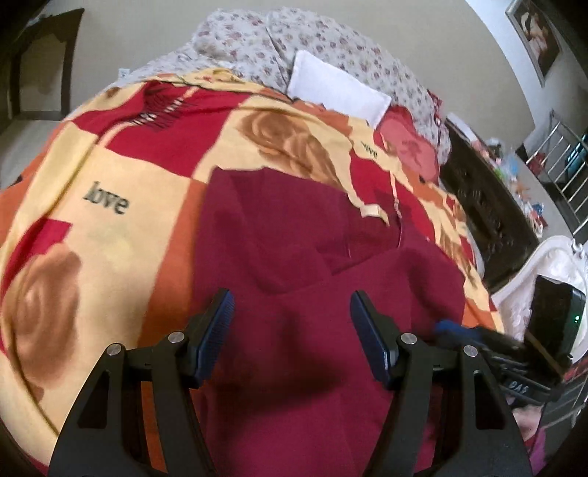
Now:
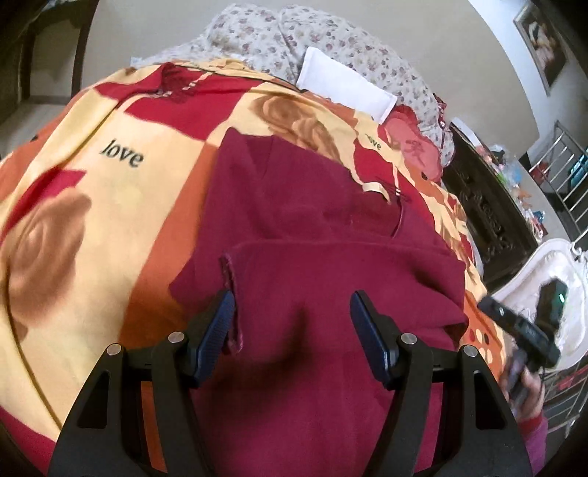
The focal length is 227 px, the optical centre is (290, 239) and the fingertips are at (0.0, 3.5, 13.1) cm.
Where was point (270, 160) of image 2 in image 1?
[261, 196]
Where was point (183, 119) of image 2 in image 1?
[168, 150]
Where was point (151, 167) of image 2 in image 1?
[137, 214]
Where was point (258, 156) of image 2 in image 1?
[248, 193]
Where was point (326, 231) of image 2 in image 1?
[323, 272]
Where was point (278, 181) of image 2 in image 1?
[270, 219]
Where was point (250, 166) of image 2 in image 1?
[239, 211]
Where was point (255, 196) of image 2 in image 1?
[245, 244]
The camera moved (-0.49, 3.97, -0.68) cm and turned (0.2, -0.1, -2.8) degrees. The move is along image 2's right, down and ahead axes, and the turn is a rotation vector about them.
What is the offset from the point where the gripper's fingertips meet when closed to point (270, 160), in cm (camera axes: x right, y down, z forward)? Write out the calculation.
Match in image 1: (261, 196)
Lens distortion: too large to triangulate
Depth ≈ 22.1 cm
Right of the camera ≈ -2.1 cm
Down from the camera ≈ -8.2 cm
Offset = (right, down, depth) - fingertips = (-2.1, -8.2, 22.1) - (0.0, 3.5, 13.1) = (-2.1, -11.7, 9.0) cm
If I closed now, would that point be between the fingertips? no
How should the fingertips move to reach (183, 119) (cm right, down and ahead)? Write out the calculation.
Match in image 1: (168, 150)
Lens distortion: too large to triangulate
Depth ≈ 22.2 cm
Right of the camera ≈ -12.8 cm
Down from the camera ≈ -14.4 cm
Offset = (right, down, depth) - fingertips = (-12.8, -14.4, 22.2) - (0.0, 3.5, 13.1) = (-12.8, -17.9, 9.1) cm
If I closed now, would that point be between the fingertips? no
